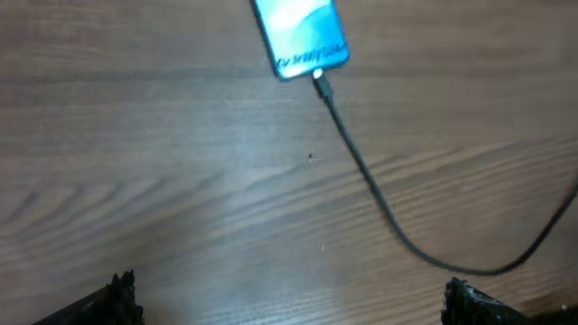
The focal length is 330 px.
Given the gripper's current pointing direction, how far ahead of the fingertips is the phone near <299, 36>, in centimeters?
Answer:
Approx. 26.0cm
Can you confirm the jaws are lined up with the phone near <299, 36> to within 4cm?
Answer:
No
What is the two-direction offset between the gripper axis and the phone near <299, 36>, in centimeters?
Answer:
0.6cm to the right / 6.0cm up
